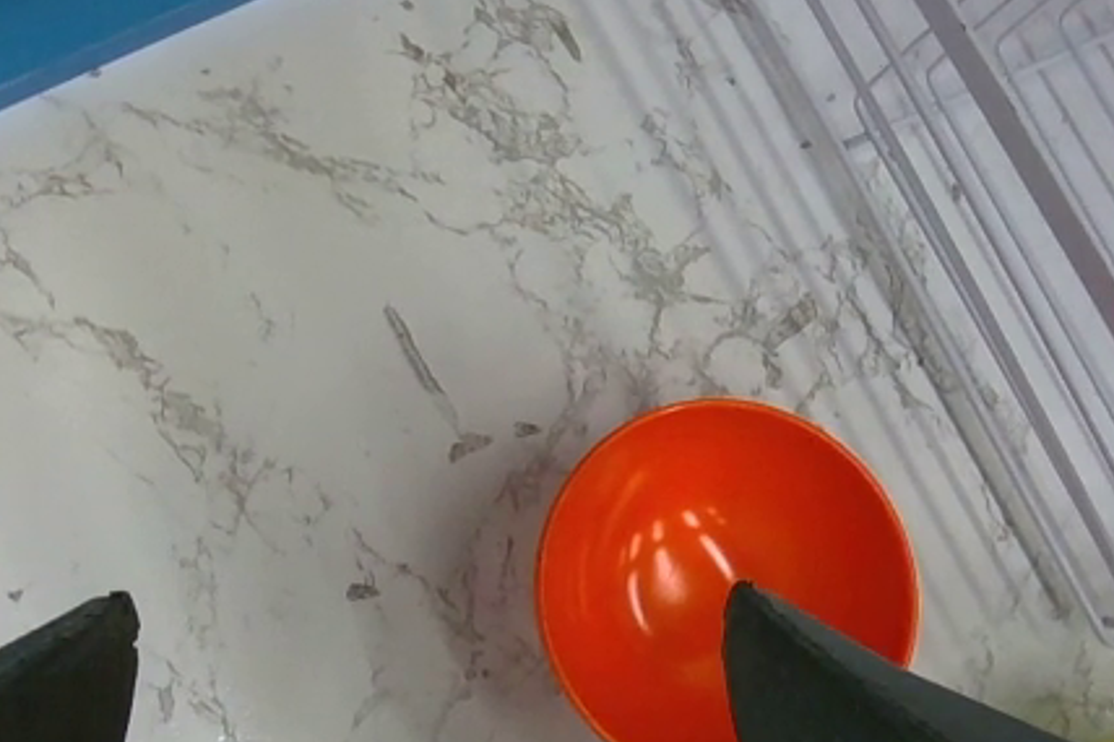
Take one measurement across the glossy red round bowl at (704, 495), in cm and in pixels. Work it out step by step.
True span ≈ 11.1 cm
Edges: (568, 691), (866, 468)
Span in pixels = sqrt((866 - 568)^2 + (691 - 468)^2) = 372 px
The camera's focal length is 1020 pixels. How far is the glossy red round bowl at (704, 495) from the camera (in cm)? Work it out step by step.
Distance = focal length * true span / span in pixels = 1020 * 11.1 / 372 = 30.4 cm
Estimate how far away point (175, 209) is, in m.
0.362
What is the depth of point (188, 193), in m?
0.364
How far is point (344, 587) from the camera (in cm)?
34.2
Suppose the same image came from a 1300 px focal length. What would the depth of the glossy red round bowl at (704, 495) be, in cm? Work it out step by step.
Distance = focal length * true span / span in pixels = 1300 * 11.1 / 372 = 38.8 cm
